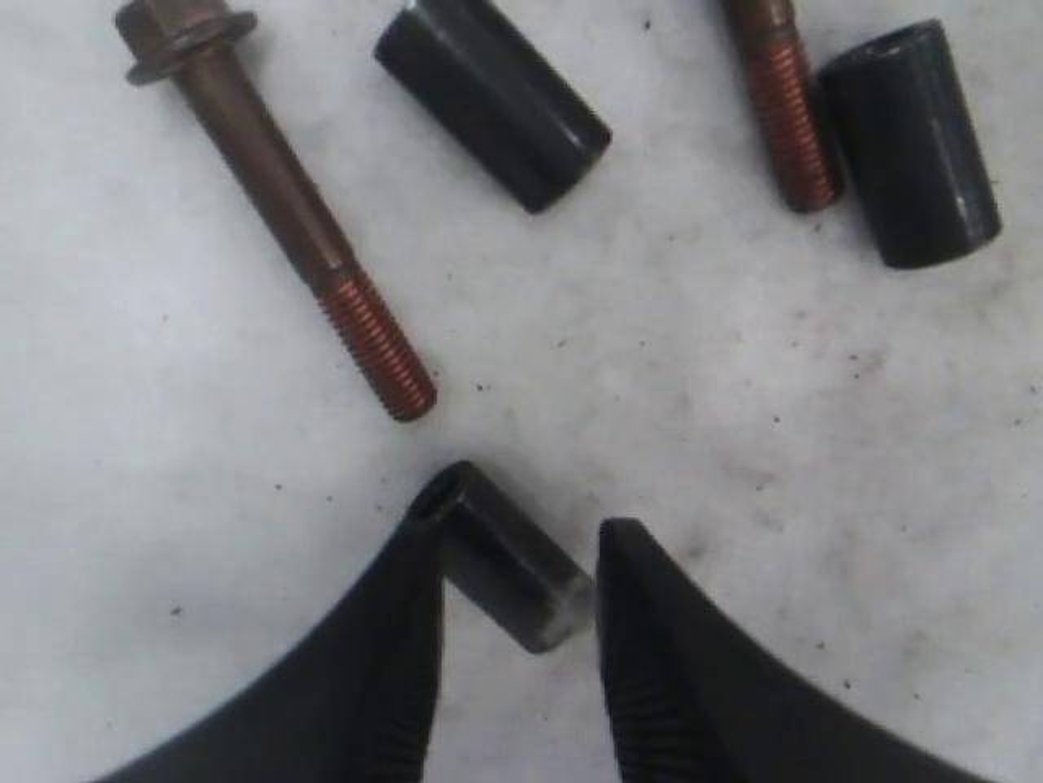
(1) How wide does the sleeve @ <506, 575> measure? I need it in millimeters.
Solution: Around 17 millimeters, I'd say.
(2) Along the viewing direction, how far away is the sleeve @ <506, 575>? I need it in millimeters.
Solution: It's roughly 138 millimeters from the lens.
